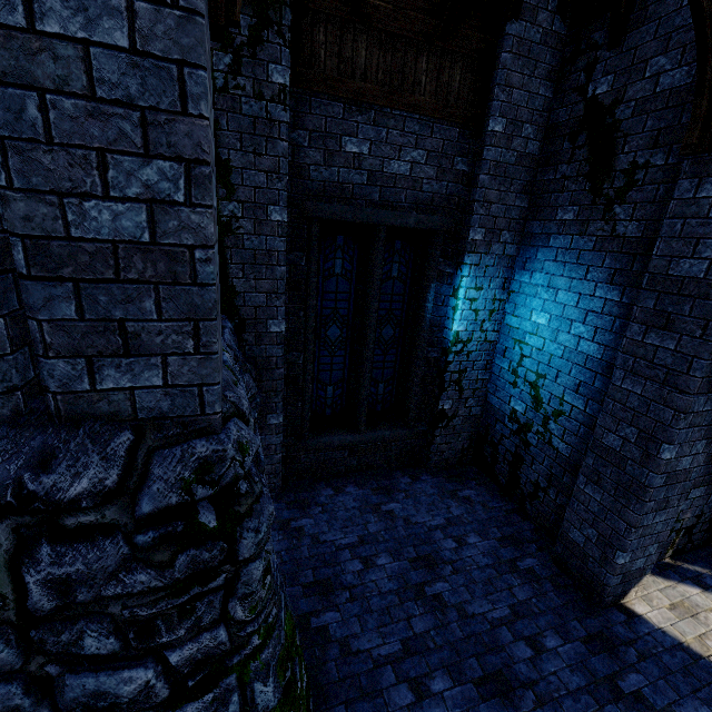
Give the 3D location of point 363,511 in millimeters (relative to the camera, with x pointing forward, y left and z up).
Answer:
(5824, -118, -2539)

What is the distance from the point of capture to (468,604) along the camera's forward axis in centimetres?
447

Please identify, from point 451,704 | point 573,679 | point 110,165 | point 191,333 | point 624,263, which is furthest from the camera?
point 624,263

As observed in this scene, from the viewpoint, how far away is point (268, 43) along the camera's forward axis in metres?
3.96

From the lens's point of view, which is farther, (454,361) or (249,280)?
(454,361)

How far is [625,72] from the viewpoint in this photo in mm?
4359

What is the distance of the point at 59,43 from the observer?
138 cm

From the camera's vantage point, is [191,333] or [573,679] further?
[573,679]

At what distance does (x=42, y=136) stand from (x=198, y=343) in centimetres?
104

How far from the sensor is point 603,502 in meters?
4.46

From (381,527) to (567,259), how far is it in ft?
16.0

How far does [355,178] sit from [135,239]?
3996mm

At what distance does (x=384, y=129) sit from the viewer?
4906 mm

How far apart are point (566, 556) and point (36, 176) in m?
6.57

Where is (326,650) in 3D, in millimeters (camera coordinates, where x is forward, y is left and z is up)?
(3848, 319, -3180)

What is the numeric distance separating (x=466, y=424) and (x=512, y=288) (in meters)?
2.65

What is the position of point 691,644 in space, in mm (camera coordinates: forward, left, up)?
(4238, -3993, -3437)

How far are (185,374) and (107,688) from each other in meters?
1.79

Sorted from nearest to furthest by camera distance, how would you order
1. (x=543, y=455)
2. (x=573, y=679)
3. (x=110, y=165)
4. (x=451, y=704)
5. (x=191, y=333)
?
1. (x=110, y=165)
2. (x=191, y=333)
3. (x=451, y=704)
4. (x=573, y=679)
5. (x=543, y=455)

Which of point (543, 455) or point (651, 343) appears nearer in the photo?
point (651, 343)

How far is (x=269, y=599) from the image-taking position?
2.57 m

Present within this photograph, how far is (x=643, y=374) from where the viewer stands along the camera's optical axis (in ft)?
13.1

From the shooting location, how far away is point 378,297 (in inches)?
221
